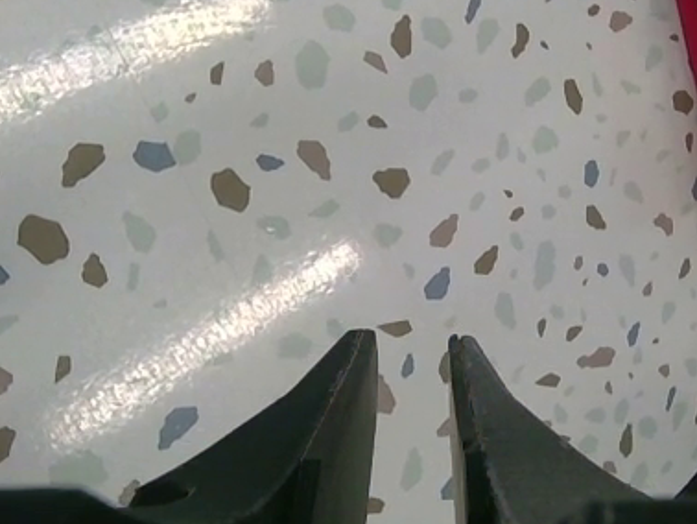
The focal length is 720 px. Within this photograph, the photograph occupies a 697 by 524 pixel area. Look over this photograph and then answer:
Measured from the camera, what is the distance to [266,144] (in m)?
0.310

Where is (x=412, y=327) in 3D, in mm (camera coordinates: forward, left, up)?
(350, -31, -31)

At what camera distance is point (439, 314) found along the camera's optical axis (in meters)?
0.357

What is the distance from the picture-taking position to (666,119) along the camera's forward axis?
426 millimetres

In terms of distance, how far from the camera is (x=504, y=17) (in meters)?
0.363

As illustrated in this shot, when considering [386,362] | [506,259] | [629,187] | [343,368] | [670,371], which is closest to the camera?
[343,368]

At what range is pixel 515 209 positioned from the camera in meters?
0.375

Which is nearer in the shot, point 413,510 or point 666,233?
point 413,510

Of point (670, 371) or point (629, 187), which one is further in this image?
point (670, 371)

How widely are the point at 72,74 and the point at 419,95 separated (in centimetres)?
15.1

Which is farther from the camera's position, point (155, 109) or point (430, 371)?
point (430, 371)

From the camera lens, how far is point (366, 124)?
0.331m

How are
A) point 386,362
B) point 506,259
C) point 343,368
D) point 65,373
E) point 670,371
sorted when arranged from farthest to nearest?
point 670,371
point 506,259
point 386,362
point 65,373
point 343,368

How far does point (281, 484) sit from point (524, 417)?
0.118ft

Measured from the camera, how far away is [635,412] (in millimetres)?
429

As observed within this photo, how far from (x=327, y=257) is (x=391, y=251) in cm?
3.3

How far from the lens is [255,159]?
1.013 feet

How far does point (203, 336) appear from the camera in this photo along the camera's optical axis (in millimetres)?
305

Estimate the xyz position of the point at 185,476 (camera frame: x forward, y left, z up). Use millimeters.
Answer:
(80, 17, -23)

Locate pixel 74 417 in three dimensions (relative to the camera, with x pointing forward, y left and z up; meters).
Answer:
(0.285, 0.100, -0.057)

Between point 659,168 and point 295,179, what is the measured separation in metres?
0.242

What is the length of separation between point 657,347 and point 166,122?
32.1 centimetres

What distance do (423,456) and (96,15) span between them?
24.2 cm
